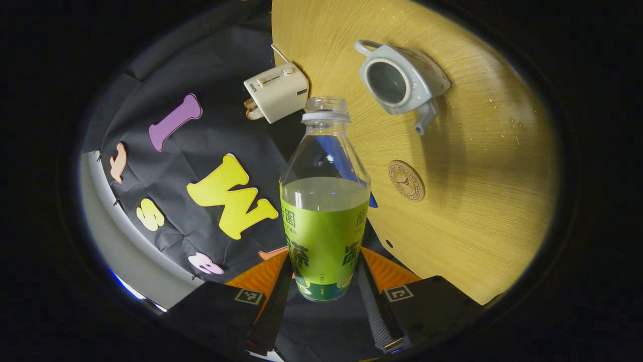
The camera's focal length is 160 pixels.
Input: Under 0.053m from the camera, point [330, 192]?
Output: No
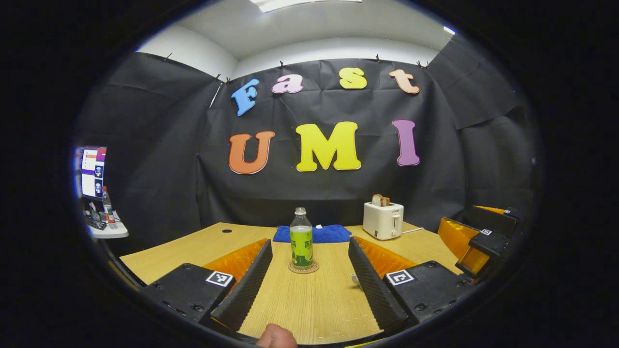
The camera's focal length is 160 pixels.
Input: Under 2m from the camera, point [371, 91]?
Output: Yes
